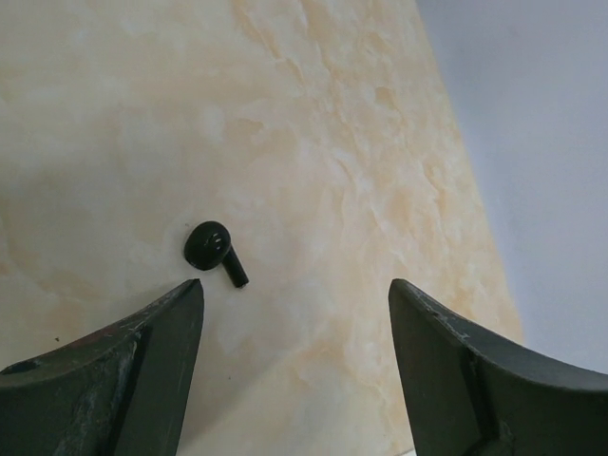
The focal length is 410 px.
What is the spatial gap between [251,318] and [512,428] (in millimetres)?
119

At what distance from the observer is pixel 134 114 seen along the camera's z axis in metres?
0.15

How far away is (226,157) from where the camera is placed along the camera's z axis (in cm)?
17.3

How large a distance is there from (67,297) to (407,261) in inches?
7.31

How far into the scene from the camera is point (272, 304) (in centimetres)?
17.7

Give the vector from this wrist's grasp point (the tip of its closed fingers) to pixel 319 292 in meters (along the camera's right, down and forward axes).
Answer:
(0.010, 0.009, 0.049)

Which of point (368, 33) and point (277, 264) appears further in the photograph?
point (368, 33)

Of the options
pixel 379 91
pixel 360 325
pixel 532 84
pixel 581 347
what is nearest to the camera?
pixel 360 325

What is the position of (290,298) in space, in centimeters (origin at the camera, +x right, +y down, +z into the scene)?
(-0.6, 3.2, 18.4)

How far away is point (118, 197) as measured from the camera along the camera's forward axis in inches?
5.49

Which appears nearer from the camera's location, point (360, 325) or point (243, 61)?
point (243, 61)

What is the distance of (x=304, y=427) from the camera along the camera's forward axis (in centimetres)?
17.8

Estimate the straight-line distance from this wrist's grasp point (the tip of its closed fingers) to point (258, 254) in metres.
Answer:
0.03

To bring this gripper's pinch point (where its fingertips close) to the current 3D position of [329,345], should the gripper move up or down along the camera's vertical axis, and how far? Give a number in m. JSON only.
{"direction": "down", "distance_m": 0.035}

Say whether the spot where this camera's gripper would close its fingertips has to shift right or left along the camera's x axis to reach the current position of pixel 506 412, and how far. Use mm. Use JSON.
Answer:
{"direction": "right", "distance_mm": 35}

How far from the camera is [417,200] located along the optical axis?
0.27 meters

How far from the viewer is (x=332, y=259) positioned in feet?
0.68

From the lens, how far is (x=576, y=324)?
1.170 ft

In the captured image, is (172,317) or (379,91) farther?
(379,91)

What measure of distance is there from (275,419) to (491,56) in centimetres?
31.2

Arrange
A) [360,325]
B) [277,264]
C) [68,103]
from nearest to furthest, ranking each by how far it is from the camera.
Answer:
[68,103] < [277,264] < [360,325]

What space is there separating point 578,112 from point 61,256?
0.34 meters

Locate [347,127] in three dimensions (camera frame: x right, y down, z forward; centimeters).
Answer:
(2.4, -5.6, 23.2)

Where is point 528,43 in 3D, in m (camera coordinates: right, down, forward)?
(0.170, -0.139, 0.307)

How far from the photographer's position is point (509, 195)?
0.35m

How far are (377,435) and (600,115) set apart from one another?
0.27m

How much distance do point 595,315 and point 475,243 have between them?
13.3 centimetres
